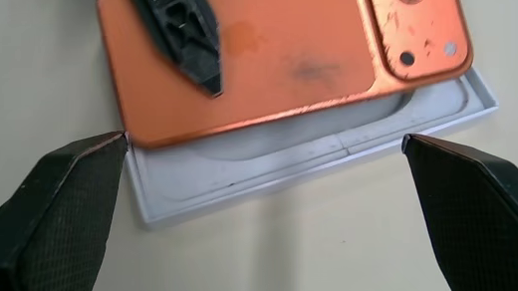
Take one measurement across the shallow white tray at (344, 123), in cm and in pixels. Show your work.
Physical size ≈ 19.0 cm
Edges: (134, 189), (482, 80)
Size in the image = √((482 − 134)² + (189 − 80)²) = 365 px
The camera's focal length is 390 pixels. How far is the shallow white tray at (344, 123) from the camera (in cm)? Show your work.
Depth = focal length × physical size ÷ size in the image = 390 × 19.0 ÷ 365 = 20.3 cm
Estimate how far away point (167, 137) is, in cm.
16.4
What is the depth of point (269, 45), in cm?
17.2
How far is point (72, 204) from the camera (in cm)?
6.8
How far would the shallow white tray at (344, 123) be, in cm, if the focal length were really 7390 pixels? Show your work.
Depth = focal length × physical size ÷ size in the image = 7390 × 19.0 ÷ 365 = 384.7 cm
